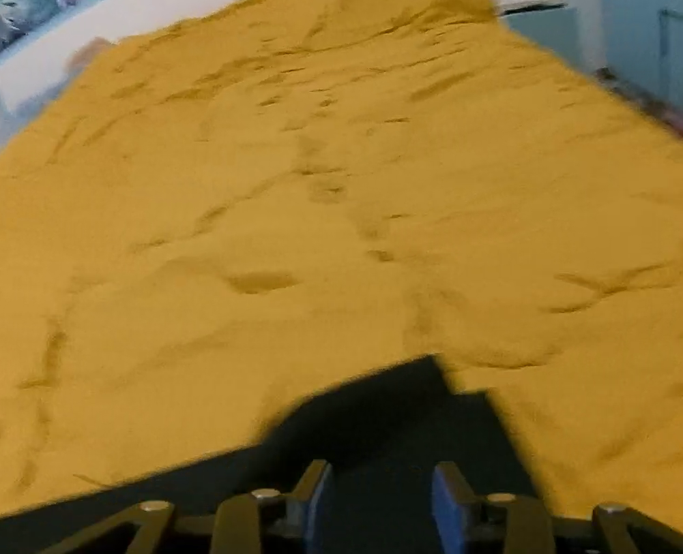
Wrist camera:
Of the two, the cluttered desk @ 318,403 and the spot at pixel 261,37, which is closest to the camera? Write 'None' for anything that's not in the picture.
None

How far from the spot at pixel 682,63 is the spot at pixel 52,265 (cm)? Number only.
178.4

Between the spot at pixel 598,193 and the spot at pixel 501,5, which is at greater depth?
spot at pixel 501,5

